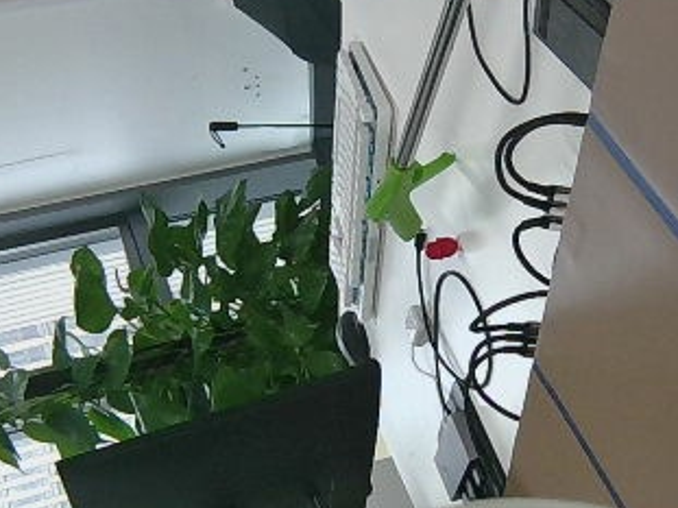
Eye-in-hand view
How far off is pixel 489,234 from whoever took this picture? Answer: 101.6 centimetres
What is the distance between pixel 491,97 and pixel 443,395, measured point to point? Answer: 46.4 centimetres
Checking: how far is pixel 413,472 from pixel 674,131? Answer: 103.9 centimetres
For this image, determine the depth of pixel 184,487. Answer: 101.9 centimetres
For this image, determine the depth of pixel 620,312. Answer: 63.5 centimetres
